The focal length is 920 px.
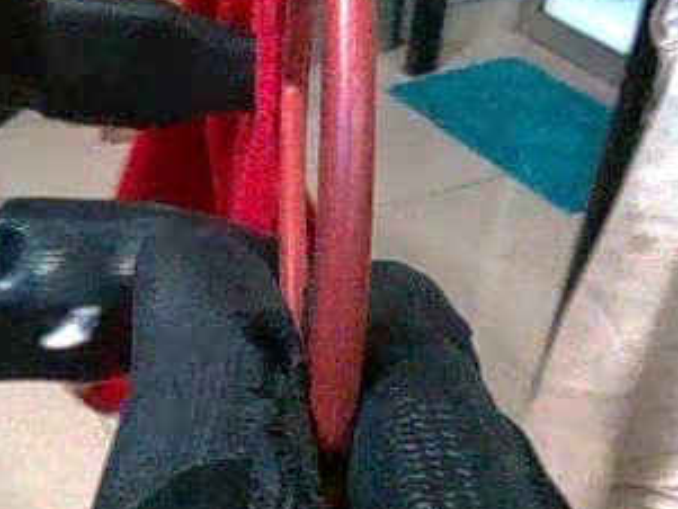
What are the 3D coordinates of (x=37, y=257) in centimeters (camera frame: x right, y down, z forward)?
(-4.0, 0.1, 11.6)

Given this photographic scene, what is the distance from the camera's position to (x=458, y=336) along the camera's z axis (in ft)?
0.254

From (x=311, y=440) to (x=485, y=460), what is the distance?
0.039 ft

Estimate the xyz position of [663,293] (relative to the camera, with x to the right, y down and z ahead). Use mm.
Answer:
(168, 20, 499)

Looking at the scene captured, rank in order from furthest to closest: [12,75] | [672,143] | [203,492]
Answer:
[672,143]
[12,75]
[203,492]

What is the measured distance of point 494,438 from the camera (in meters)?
0.066

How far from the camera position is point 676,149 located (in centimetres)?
47.8

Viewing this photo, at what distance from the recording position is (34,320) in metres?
0.115

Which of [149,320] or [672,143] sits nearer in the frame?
[149,320]

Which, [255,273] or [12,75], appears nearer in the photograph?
[255,273]

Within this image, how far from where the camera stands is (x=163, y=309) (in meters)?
0.073

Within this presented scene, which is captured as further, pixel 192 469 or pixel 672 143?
pixel 672 143

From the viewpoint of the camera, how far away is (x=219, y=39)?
177 millimetres

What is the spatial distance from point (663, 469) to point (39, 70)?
20.47 inches

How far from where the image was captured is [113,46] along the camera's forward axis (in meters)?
0.169

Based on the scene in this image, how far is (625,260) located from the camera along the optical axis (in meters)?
0.493

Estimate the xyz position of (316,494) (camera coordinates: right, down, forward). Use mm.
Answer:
(-2, 16, 62)

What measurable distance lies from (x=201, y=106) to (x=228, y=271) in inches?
4.42

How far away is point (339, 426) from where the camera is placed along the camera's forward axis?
68 mm

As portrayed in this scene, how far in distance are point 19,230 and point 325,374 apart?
66 millimetres

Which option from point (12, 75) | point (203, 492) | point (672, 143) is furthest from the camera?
point (672, 143)

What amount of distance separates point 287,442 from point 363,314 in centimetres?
1.2
